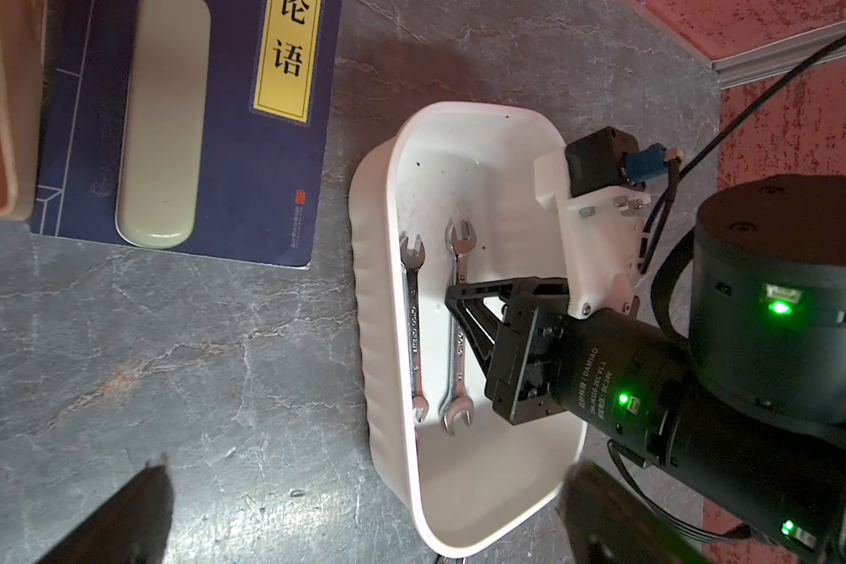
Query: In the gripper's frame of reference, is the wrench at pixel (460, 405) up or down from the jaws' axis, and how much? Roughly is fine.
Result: down: 6 in
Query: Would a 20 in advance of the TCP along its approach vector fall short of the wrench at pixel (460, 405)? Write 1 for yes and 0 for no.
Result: 0
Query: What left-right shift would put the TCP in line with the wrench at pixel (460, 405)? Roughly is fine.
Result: right: 3 in
